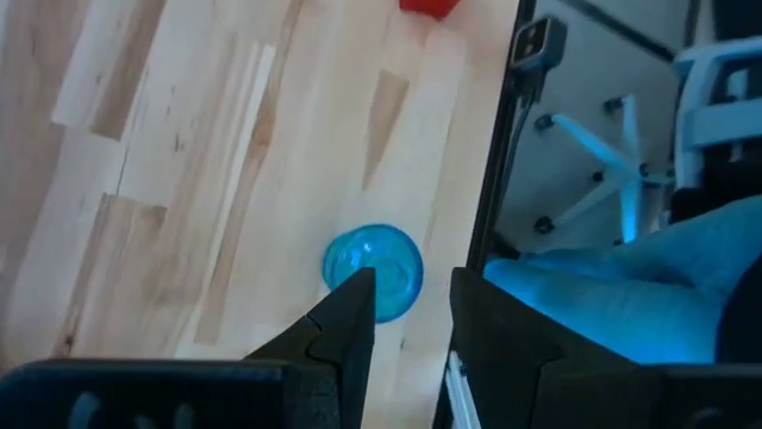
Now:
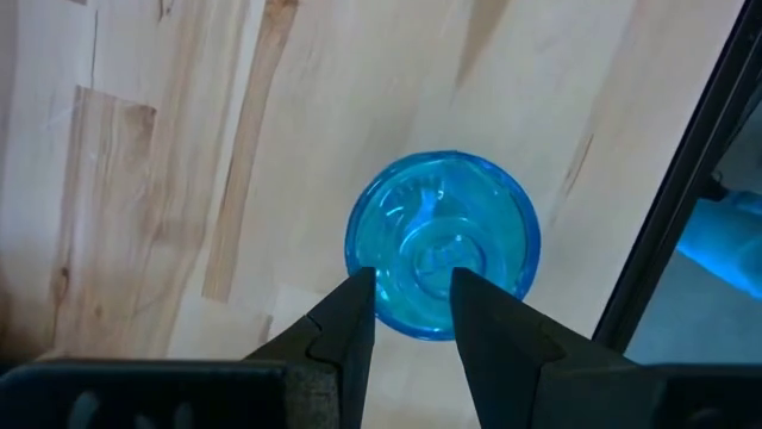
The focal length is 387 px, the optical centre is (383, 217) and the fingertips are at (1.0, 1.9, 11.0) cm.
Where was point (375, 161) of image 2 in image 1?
[319, 239]
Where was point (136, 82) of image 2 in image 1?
[153, 191]
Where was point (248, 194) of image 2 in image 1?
[233, 266]
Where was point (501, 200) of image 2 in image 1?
[403, 247]
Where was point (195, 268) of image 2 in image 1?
[190, 323]
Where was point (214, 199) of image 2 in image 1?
[208, 271]
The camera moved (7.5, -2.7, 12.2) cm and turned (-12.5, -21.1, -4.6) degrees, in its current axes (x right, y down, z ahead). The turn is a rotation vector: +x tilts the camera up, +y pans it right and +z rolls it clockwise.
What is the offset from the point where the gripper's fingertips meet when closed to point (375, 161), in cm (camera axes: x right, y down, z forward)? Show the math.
Same point in image 1: (319, 239)
Lens distortion: small
With the camera's turn undone = (319, 239) rotated by (12.5, 21.1, 4.6) degrees = (466, 153)
Parallax in x = 466 - 375 = 91 px
Pixels from centre = 466 - 383 = 83 px
Depth = (focal length · move right - pixels from centre · move ahead) / parallax = (387 · 7.5 - 83 · 12.2) / 91 = (2902.5 - 1012.6) / 91 = 1889.9 / 91 = 20.8 cm
Right of the camera = (x - centre x) · depth / focal length = (375 - 383) · 20.8 / 387 = -0.4 cm
Down from the camera = (y - centre y) · depth / focal length = (161 - 217) · 20.8 / 387 = -3.0 cm
Offset = (right, down, depth) - fingertips = (-0.4, -3.0, 20.8) - (1.0, 1.9, 11.0) = (-1.4, -4.9, 9.8) cm
Between the fingers? no
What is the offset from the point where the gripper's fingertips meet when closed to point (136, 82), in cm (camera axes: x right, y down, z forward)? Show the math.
Same point in image 1: (153, 191)
Lens distortion: small
With the camera's turn undone = (153, 191) rotated by (12.5, 21.1, 4.6) degrees = (318, 100)
Parallax in x = 318 - 136 = 182 px
Pixels from centre = 318 - 383 = -65 px
Depth = (focal length · move right - pixels from centre · move ahead) / parallax = (387 · 7.5 - (-65) · 12.2) / 182 = (2902.5 - (-793)) / 182 = 3695.5 / 182 = 20.3 cm
Right of the camera ≈ -13.1 cm
Down from the camera ≈ -7.2 cm
Offset = (right, down, depth) - fingertips = (-13.1, -7.2, 20.3) - (1.0, 1.9, 11.0) = (-14.1, -9.1, 9.3) cm
Between the fingers? no
